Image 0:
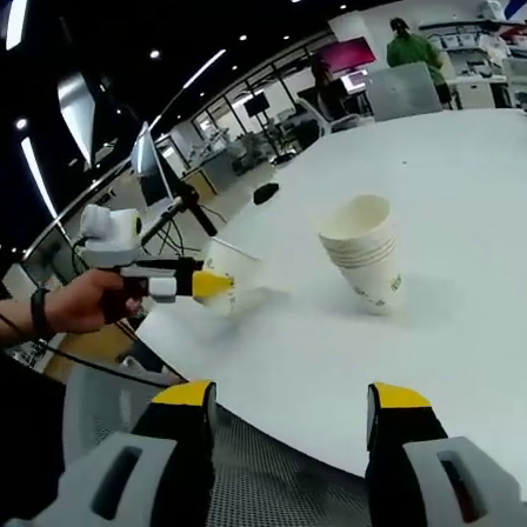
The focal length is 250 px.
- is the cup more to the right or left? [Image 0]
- Right
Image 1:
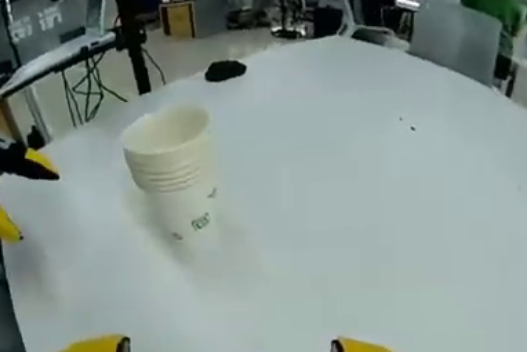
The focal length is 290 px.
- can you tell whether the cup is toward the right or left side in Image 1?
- Left
